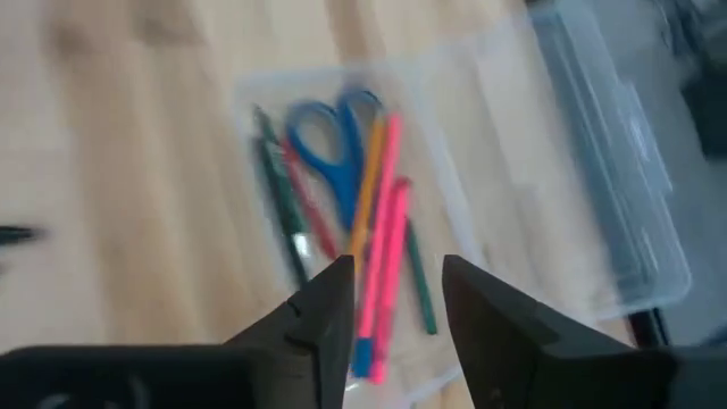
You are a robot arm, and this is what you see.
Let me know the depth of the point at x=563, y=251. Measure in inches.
Around 13.1 inches.
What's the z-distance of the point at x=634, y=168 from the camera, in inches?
Around 15.4 inches.
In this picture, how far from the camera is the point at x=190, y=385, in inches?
Around 1.4 inches.
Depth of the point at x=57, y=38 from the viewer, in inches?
Around 8.2 inches.
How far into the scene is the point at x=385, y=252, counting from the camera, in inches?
Around 9.8 inches.
